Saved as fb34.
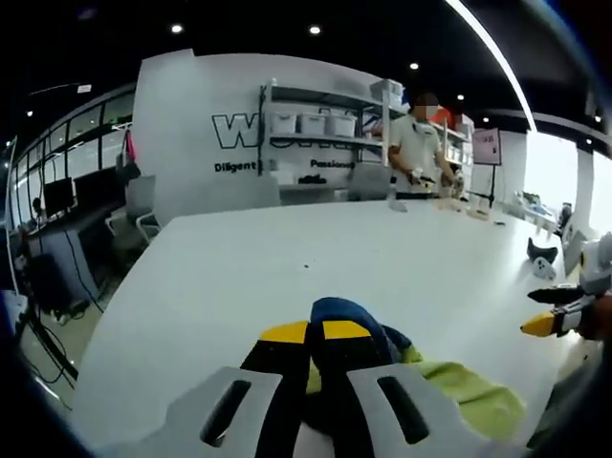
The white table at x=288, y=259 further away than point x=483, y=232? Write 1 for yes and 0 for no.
0

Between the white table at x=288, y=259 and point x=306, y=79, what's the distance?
2.84 m

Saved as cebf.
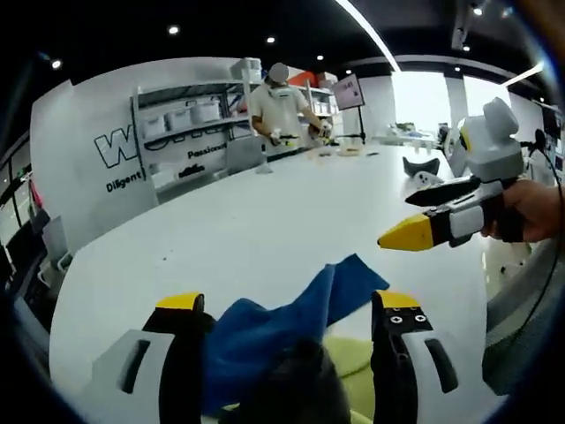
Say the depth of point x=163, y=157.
2.07 m

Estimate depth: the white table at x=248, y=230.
0.44 m

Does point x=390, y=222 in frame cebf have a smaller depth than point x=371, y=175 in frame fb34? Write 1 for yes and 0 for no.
1

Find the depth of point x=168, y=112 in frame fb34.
1.68 m

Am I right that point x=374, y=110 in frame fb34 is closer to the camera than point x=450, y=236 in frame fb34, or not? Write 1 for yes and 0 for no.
0

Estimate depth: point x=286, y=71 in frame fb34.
2.17 m

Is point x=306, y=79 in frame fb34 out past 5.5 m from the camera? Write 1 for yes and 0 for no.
0

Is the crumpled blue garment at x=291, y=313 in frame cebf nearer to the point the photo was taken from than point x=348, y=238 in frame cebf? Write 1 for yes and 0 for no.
1

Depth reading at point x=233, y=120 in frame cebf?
2.12 m

